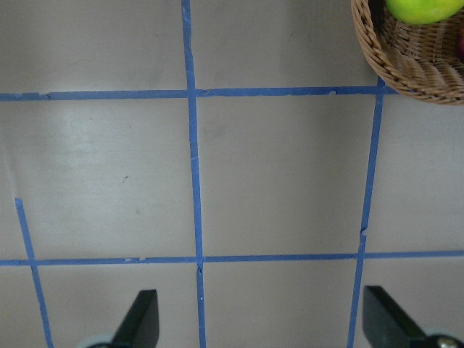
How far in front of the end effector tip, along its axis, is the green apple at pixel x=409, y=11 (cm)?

19.9 centimeters

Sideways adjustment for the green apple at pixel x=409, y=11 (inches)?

Right 6.5 inches

